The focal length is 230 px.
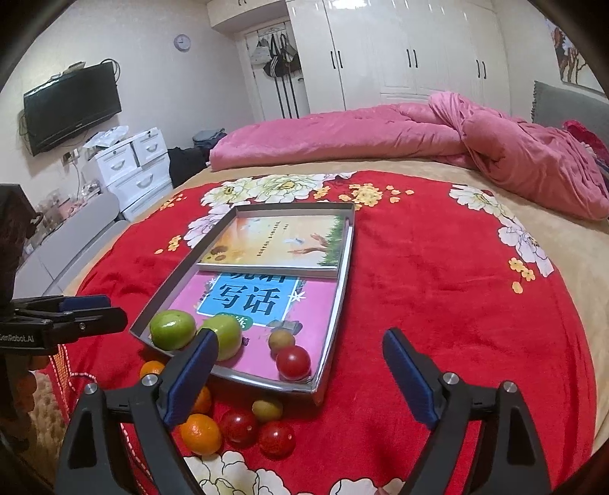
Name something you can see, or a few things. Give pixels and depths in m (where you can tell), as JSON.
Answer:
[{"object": "wall television", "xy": [72, 107]}, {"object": "yellowish fruit", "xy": [267, 409], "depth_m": 0.156}, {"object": "tray", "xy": [339, 305]}]

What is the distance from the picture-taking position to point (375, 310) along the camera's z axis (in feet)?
0.748

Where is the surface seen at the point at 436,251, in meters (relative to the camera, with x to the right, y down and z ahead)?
(0.175, -0.019, 0.268)

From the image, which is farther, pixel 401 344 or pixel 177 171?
pixel 177 171

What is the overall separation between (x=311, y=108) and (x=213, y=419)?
2831 mm

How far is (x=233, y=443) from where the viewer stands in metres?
0.150

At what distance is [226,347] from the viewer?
7.69 inches

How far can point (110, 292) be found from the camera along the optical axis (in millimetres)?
336

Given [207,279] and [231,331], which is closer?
[231,331]

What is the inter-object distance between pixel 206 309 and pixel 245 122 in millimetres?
3321

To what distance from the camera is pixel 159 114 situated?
150.9cm

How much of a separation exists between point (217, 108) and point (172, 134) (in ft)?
2.734

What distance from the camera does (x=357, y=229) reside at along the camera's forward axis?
34.7cm

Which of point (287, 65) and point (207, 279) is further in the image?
point (287, 65)

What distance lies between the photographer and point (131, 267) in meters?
0.368

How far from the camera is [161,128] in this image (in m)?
1.587

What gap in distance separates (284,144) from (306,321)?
2.182 feet

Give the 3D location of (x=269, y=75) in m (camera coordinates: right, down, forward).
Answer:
(-0.465, -2.710, 2.469)
